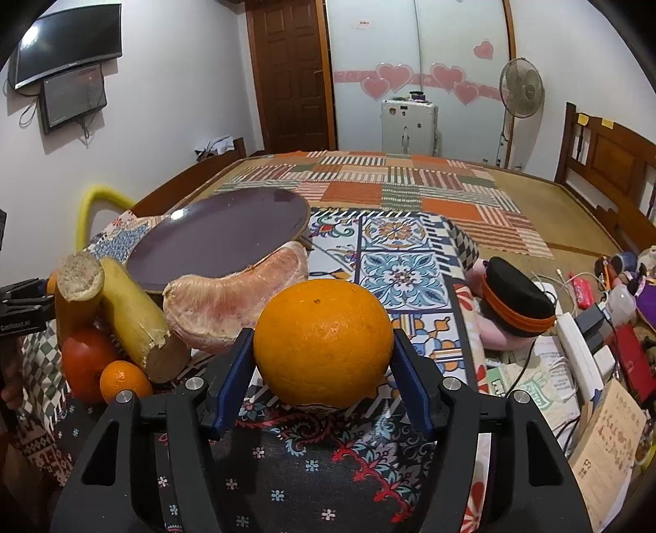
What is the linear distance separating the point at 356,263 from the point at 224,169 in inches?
47.07

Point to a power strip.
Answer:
(578, 361)

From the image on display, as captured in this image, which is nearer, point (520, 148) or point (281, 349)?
point (281, 349)

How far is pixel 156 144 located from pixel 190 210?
5.128ft

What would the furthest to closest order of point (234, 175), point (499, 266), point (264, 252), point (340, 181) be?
point (234, 175), point (340, 181), point (499, 266), point (264, 252)

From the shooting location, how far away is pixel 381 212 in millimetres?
269

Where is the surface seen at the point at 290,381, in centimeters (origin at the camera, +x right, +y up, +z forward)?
(-1.1, -4.0, 8.8)

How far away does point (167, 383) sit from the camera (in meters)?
0.12

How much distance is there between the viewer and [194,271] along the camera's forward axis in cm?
20.0

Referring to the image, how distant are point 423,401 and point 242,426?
9.2cm

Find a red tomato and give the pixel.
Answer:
[84, 363]

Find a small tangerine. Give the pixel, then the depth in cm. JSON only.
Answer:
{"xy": [123, 381], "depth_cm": 9.4}

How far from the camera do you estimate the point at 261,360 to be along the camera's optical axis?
97 mm

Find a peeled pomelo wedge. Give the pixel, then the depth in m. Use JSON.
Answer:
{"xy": [238, 295], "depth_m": 0.141}

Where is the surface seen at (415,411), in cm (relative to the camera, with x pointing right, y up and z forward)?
(3.1, -4.5, 7.0)

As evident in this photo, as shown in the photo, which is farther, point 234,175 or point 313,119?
point 313,119

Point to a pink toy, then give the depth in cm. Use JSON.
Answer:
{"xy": [504, 338], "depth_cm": 28.2}

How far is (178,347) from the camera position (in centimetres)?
12.4

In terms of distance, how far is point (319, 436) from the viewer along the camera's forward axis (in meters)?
0.10

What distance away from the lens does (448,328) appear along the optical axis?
0.469 ft

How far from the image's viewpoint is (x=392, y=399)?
11.5cm

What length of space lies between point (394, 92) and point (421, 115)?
0.46m
